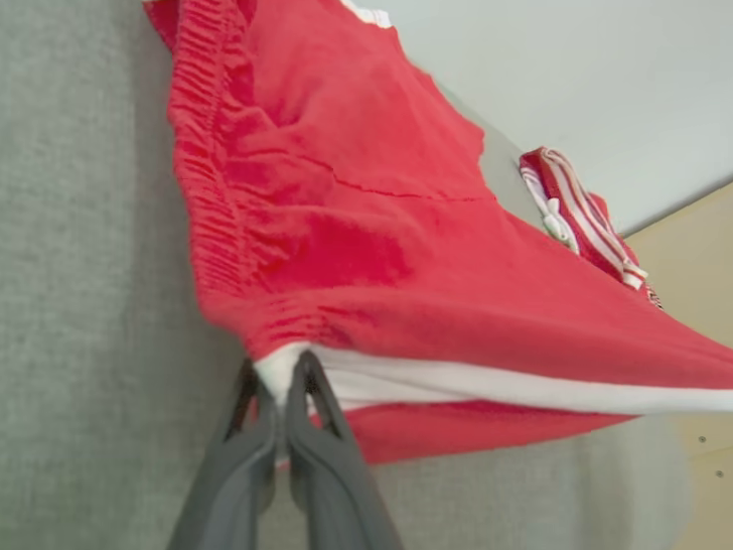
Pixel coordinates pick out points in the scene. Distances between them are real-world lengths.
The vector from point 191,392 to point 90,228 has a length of 5 cm.
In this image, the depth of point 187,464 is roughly 12 cm.
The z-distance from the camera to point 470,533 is 20 cm.
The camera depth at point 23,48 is 13 cm.
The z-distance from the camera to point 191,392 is 13 cm.
